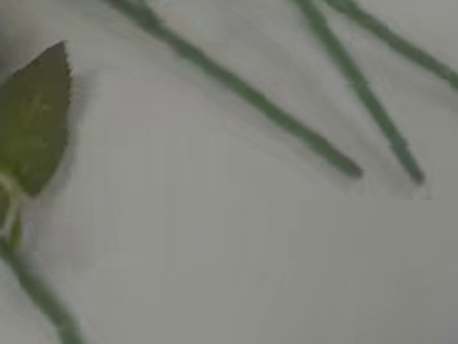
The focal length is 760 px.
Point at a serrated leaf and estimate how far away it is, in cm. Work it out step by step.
Location: (27, 127)
Edge pixels: (20, 186), (30, 61)
Span in the image = sqrt((30 - 20)**2 + (186 - 61)**2) = 125 px
Real span ~ 4.5 cm
Distance = focal length * real span / span in the image = 760 * 4.5 / 125 = 27.4 cm
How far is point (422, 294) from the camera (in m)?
0.314
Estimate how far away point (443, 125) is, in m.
0.322
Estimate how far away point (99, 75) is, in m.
0.296
